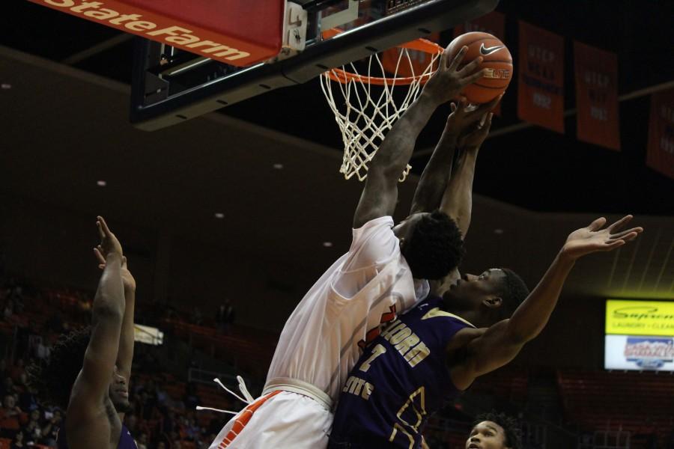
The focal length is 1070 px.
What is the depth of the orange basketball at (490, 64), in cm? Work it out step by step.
Opposite edges: (479, 31), (479, 104)
Actual size ≈ 27.7 cm
Apparent size = 104 − 31 = 73 px
Distance = focal length × actual size ÷ apparent size = 1070 × 27.7 ÷ 73 = 406.0 cm
